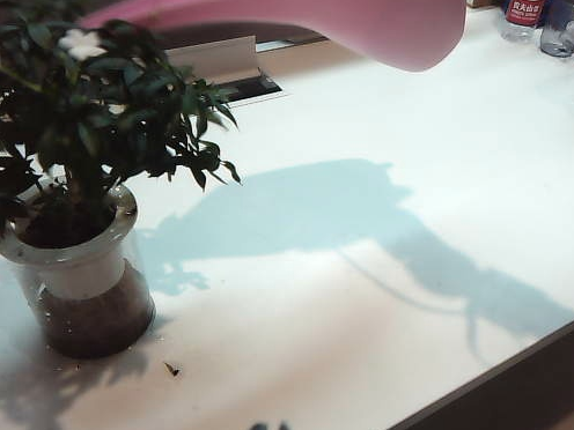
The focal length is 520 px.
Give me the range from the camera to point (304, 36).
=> 1.030 meters
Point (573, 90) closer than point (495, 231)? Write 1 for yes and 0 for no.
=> 0
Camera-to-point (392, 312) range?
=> 0.549 meters
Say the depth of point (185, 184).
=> 0.701 meters
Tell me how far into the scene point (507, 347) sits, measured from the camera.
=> 0.518 meters
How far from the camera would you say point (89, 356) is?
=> 0.499 meters
